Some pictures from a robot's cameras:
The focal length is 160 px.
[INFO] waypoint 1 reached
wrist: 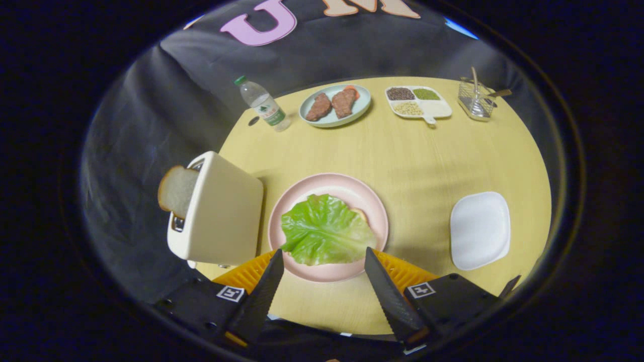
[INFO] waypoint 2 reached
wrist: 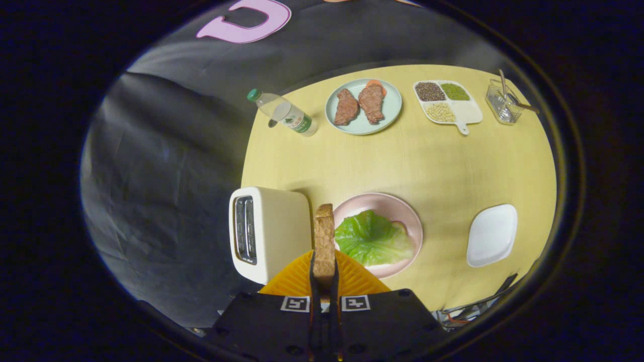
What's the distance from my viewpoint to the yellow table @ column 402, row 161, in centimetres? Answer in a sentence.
Looking through the camera, the yellow table @ column 402, row 161 is about 32.7 cm away.

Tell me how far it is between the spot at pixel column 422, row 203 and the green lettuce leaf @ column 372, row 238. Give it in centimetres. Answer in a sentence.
The distance separating the spot at pixel column 422, row 203 and the green lettuce leaf @ column 372, row 238 is roughly 13.0 cm.

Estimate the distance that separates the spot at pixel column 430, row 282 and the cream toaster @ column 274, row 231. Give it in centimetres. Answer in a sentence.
The 3D distance between the spot at pixel column 430, row 282 and the cream toaster @ column 274, row 231 comes to 35.4 cm.

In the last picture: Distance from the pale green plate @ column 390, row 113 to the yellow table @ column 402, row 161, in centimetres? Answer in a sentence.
The distance from the yellow table @ column 402, row 161 to the pale green plate @ column 390, row 113 is 14.4 cm.

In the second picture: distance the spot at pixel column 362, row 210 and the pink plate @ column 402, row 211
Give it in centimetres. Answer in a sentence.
The distance of the spot at pixel column 362, row 210 from the pink plate @ column 402, row 211 is about 8.5 cm.

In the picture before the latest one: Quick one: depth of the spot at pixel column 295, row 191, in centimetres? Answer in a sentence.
Measured from the camera, the spot at pixel column 295, row 191 is 31.5 cm away.

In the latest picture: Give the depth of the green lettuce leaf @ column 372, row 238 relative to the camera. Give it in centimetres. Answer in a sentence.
As far as I can tell, the green lettuce leaf @ column 372, row 238 is 30.7 cm from the camera.

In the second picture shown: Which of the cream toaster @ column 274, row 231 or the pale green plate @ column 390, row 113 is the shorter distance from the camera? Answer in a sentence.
Depth-wise, of the cream toaster @ column 274, row 231 and the pale green plate @ column 390, row 113, the nearer is the cream toaster.

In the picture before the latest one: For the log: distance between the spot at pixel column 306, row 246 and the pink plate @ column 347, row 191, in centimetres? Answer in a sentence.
The real-world distance between the spot at pixel column 306, row 246 and the pink plate @ column 347, row 191 is approximately 13.2 cm.

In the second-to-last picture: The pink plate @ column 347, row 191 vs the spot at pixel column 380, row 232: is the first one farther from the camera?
Yes

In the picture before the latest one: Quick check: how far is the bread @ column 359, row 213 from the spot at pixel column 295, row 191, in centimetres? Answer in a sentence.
The distance separating the bread @ column 359, row 213 and the spot at pixel column 295, row 191 is roughly 13.3 cm.

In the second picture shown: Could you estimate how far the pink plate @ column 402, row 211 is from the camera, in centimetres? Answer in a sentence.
The z-distance from the camera to the pink plate @ column 402, row 211 is 29.4 cm.

